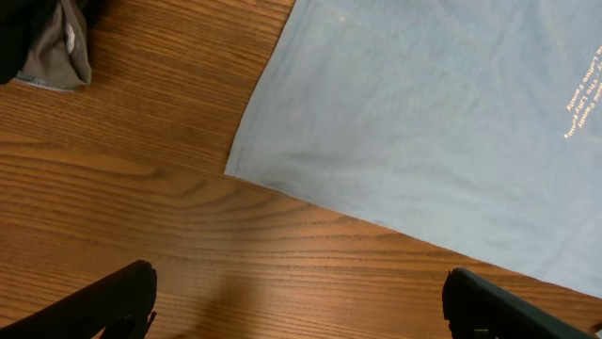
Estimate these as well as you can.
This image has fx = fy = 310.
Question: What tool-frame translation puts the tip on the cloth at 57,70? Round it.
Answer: 14 cm to the left, 5 cm up and 11 cm forward.

